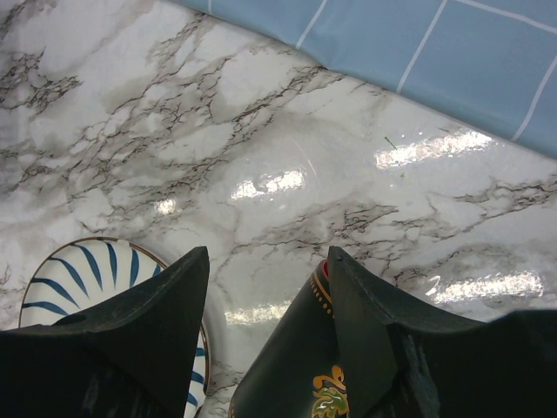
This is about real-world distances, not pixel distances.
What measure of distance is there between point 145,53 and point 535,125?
30.9 cm

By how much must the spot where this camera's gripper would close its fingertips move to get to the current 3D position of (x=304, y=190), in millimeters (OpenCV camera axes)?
(24, -36, 120)

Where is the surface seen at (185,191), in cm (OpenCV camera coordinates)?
(-8.2, -1.7, 29.7)

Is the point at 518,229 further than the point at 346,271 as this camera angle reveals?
Yes

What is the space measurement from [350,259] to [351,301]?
2.7 cm

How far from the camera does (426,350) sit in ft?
0.16

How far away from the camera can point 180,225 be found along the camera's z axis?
0.30 meters

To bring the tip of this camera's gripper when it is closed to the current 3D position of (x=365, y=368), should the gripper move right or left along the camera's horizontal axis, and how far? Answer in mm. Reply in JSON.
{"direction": "right", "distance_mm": 27}

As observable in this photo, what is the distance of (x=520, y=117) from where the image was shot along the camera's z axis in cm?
22.1

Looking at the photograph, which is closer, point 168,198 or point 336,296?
point 336,296

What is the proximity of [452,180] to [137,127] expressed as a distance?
0.27 metres

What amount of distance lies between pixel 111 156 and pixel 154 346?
0.905ft

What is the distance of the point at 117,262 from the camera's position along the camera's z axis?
12.09 inches

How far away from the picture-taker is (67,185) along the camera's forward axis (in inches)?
13.00

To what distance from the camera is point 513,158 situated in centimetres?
23.0

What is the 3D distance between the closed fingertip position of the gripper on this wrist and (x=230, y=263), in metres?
0.15

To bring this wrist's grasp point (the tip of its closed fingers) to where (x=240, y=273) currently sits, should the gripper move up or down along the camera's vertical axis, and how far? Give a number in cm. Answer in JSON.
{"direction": "down", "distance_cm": 3.2}

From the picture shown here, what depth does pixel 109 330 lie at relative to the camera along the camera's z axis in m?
0.06

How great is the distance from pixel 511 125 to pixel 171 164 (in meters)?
0.26

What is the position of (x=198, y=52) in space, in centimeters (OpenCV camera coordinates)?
(-7.0, -13.4, 28.9)

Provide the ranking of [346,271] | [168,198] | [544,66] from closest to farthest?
[346,271]
[544,66]
[168,198]

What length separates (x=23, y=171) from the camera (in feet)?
1.13

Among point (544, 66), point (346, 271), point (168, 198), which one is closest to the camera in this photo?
point (346, 271)

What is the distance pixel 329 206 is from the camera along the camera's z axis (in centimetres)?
26.5

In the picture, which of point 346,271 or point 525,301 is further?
point 525,301

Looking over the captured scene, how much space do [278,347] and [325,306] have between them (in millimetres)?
41

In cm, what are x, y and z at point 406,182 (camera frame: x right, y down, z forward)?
(9.2, -2.1, 24.9)
